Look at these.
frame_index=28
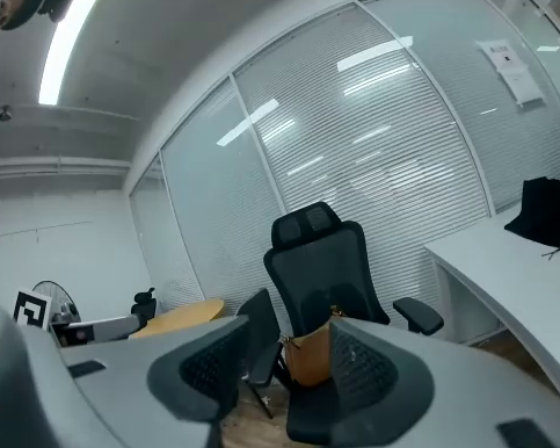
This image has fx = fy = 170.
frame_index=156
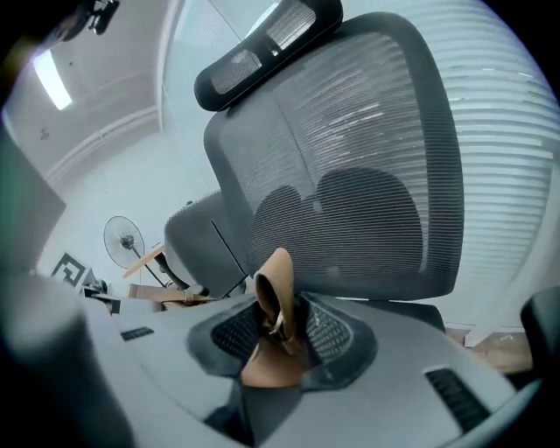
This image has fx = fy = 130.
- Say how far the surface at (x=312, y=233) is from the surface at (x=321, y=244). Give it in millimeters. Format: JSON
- {"result_mm": 25}
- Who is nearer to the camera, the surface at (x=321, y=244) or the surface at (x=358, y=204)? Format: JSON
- {"result": "surface at (x=358, y=204)"}
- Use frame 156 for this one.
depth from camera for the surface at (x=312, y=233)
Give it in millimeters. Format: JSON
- {"result_mm": 222}
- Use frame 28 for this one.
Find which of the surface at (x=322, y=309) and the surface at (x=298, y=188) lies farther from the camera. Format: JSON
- {"result": "surface at (x=298, y=188)"}
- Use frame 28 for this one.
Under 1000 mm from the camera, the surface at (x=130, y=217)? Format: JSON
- {"result": false}
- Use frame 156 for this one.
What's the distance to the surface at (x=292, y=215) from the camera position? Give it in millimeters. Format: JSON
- {"result_mm": 235}
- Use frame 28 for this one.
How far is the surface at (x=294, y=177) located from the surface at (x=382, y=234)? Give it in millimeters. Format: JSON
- {"result_mm": 584}
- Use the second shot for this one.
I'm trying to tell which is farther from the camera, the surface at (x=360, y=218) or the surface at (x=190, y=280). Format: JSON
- {"result": "surface at (x=190, y=280)"}
